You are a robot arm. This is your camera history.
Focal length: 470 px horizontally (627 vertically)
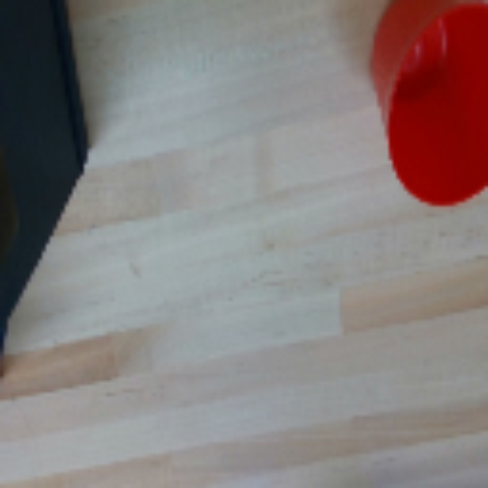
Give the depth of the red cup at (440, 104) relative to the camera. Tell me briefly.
The depth is 31.8 cm.
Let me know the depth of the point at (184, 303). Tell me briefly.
It's 38.9 cm away.
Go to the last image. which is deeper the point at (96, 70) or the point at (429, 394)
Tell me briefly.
The more distant is the point at (429, 394).
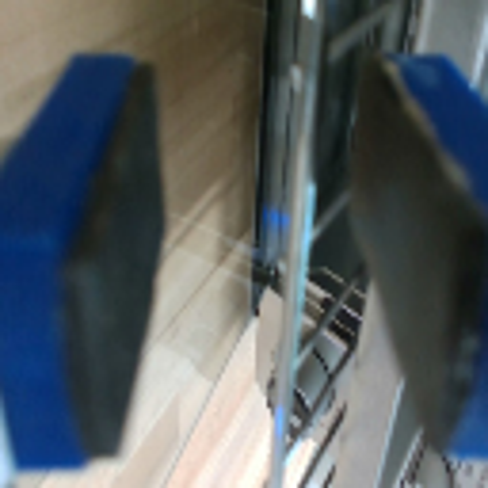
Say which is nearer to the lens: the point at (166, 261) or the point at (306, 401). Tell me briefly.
Looks like the point at (166, 261).
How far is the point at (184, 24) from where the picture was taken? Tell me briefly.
Close to 17.4 cm.
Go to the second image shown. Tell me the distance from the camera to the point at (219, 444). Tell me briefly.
Roughly 33.9 cm.
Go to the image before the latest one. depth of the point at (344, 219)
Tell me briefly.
Somewhere near 36.2 cm.
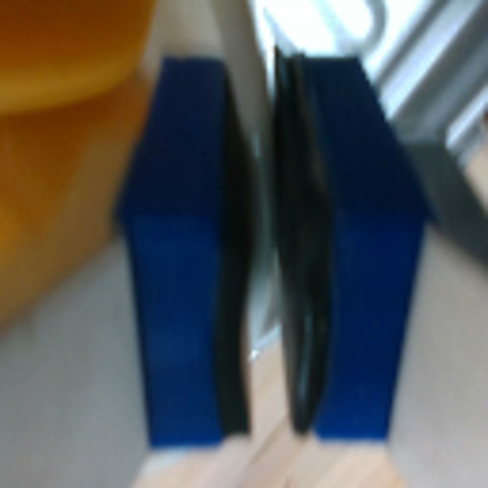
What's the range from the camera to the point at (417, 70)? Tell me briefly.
Depth: 23.1 cm.
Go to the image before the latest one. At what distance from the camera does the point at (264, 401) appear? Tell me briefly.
40.6 cm or so.
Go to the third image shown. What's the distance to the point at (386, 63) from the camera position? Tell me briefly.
Looks like 22.8 cm.
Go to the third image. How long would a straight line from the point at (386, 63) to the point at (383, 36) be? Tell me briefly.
Somewhere around 1.0 cm.
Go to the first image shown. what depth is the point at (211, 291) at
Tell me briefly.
Approximately 38.5 cm.
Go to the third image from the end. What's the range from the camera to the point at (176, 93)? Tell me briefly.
The point at (176, 93) sits about 32.1 cm away.
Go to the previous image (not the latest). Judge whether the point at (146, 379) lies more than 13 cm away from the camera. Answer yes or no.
yes
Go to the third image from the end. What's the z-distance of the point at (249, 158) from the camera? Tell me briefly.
That's 34.1 cm.
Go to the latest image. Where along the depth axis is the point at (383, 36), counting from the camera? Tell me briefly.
Depth: 22.2 cm.
